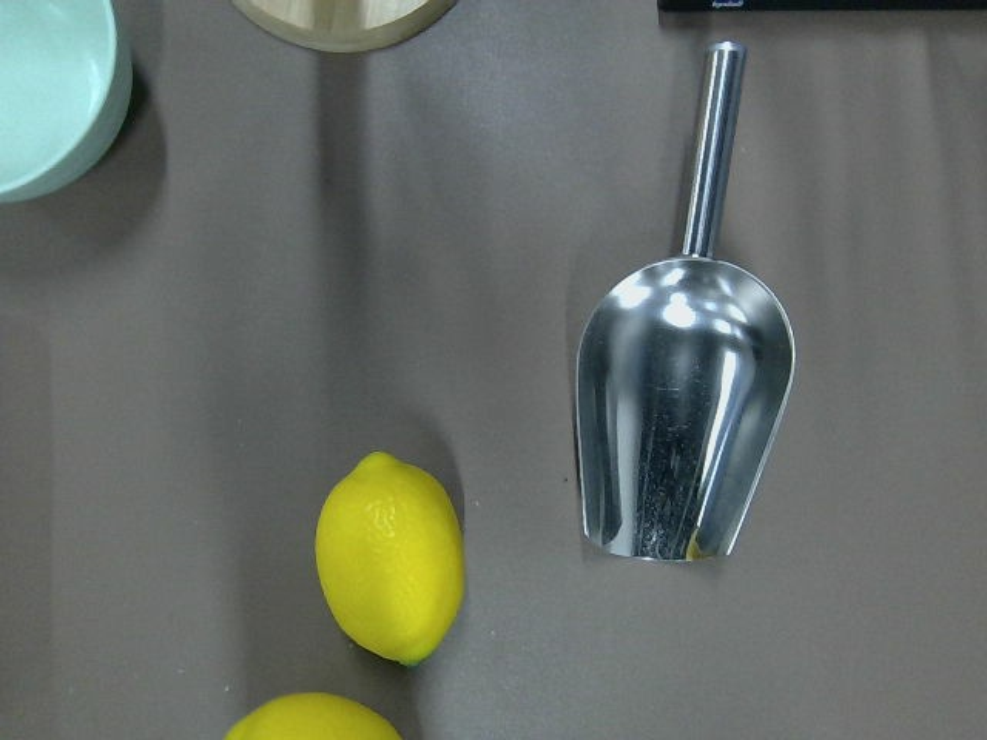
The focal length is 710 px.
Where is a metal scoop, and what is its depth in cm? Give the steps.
Pixel: (687, 350)
Opposite edges: (622, 280), (792, 337)
Span in pixels = sqrt((792 - 622)^2 + (337 - 280)^2) = 179 px
Physical span: about 8.0 cm
Depth = focal length * physical span / span in pixels = 710 * 8.0 / 179 = 31.7 cm
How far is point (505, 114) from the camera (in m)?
0.363
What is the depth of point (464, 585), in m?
0.354
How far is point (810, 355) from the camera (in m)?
0.357
